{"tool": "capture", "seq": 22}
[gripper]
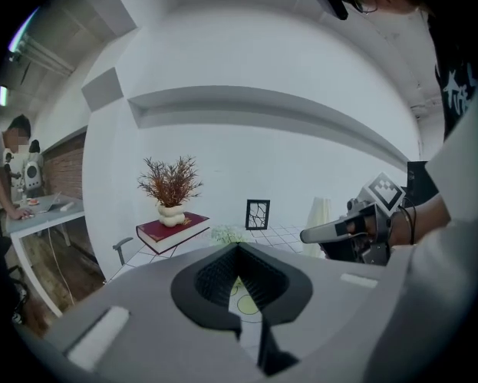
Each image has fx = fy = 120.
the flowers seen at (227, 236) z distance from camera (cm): 28
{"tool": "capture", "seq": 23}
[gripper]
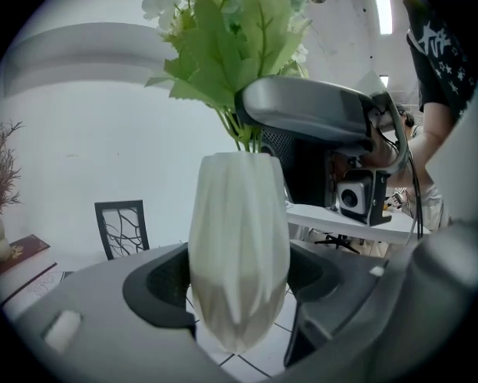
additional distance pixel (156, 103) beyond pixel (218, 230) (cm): 24
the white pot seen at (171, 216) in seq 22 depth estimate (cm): 40
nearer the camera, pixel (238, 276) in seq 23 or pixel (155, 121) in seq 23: pixel (238, 276) in seq 23
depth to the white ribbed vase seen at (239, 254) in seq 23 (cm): 7
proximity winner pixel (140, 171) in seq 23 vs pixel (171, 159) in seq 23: pixel (140, 171) in seq 23
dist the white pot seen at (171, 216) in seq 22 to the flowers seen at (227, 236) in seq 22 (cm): 25
